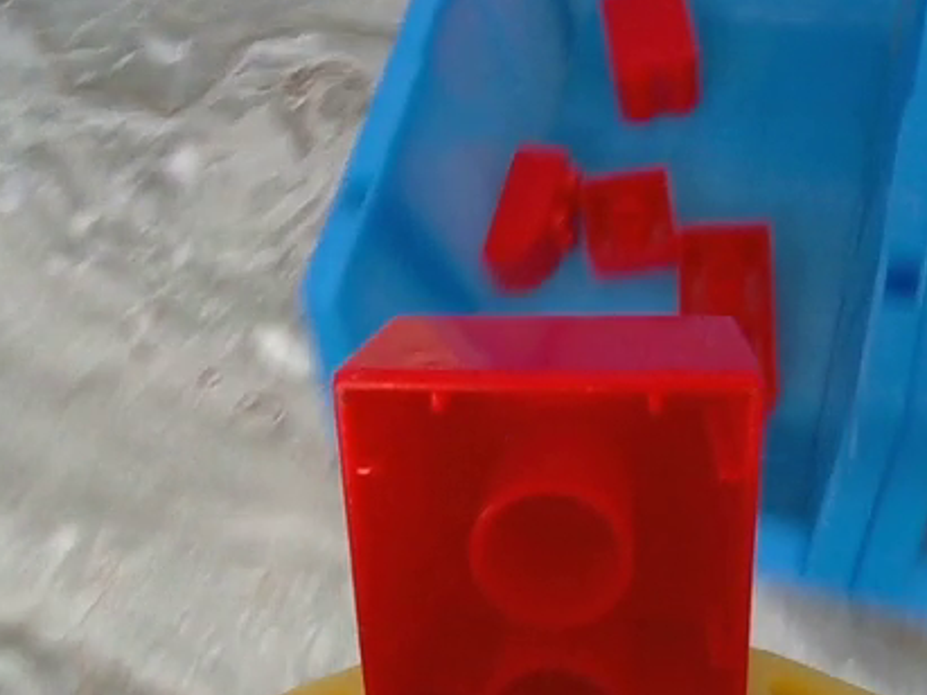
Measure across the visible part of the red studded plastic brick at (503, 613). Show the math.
Actual size ≈ 2.7 cm
Opposite edges: (359, 613), (747, 613)
Size in the image = 747 - 359 = 388 px
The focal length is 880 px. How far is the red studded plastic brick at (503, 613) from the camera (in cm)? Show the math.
Distance from the camera = focal length × actual size / size in the image = 880 × 2.7 / 388 = 6.1 cm
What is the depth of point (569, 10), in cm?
35.6
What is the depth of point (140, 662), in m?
0.324
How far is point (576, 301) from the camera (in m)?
0.333
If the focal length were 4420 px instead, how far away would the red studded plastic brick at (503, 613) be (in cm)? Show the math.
Distance from the camera = focal length × actual size / size in the image = 4420 × 2.7 / 388 = 30.8 cm
